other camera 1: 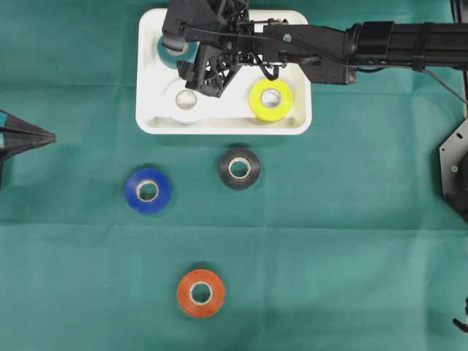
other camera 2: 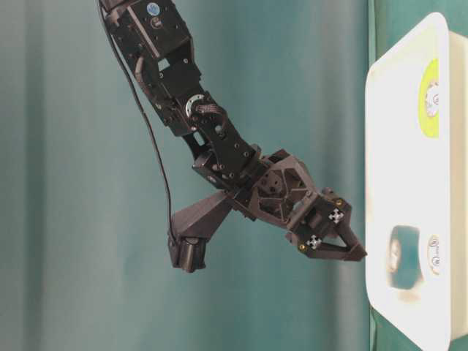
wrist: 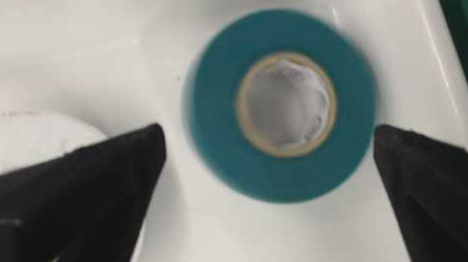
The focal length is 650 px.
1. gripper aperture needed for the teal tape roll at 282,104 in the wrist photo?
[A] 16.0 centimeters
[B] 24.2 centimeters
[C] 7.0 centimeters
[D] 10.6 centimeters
C
